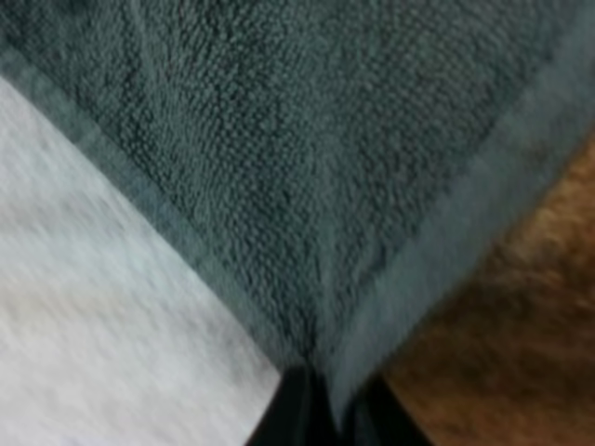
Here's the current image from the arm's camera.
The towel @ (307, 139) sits 4.8 in from the camera.
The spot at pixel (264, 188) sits 4.8 in from the camera.
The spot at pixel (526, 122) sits 4.2 in from the camera.
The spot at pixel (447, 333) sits 4.6 in from the camera.
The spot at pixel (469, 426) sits 4.6 in from the camera.
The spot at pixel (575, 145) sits 4.1 in from the camera.
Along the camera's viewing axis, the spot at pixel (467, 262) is 4.4 in out.
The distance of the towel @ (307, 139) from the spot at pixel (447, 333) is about 2.0 in.
